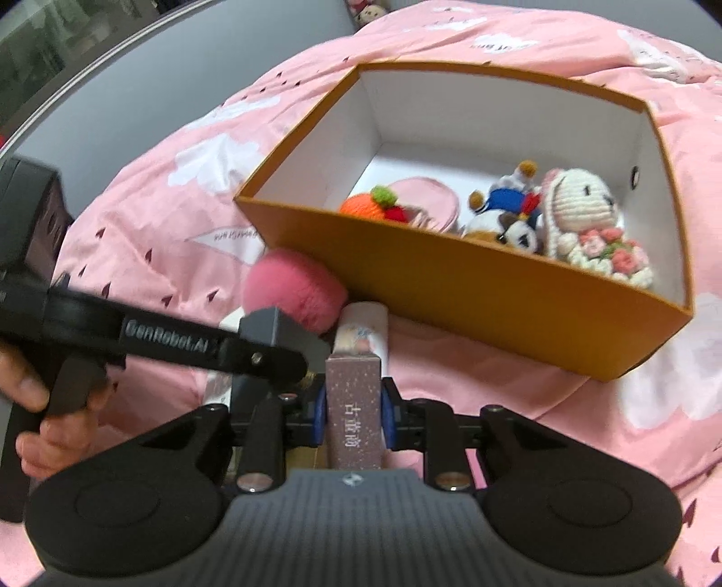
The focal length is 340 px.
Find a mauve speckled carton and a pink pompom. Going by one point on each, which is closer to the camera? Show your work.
Mauve speckled carton: at (354, 437), depth ≈ 11.5 cm
Pink pompom: at (289, 282), depth ≈ 23.3 cm
Comparison: 11.5 < 23.3
Answer: mauve speckled carton
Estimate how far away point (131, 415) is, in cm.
19.6
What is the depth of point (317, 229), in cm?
21.2
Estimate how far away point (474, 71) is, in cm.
24.5
